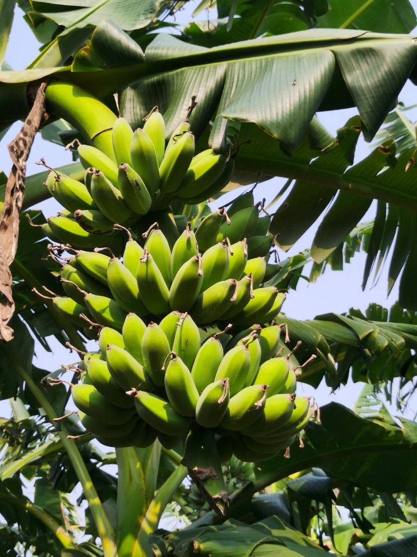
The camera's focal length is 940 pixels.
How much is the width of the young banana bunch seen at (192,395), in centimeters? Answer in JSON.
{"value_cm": 34}

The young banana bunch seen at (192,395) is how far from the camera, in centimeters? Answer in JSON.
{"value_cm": 135}

